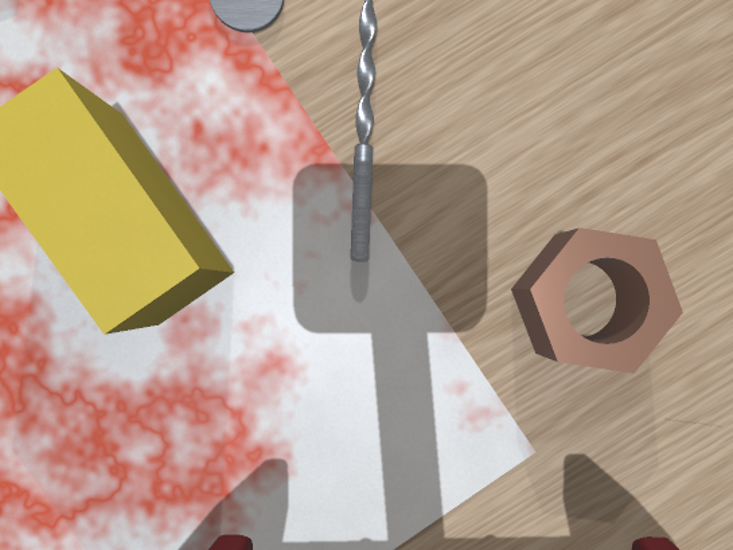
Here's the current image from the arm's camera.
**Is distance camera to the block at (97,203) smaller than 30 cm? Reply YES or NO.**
YES

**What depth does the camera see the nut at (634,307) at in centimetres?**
I'd say 15.8 cm.

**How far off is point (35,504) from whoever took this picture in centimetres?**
16.8 cm, roughly.

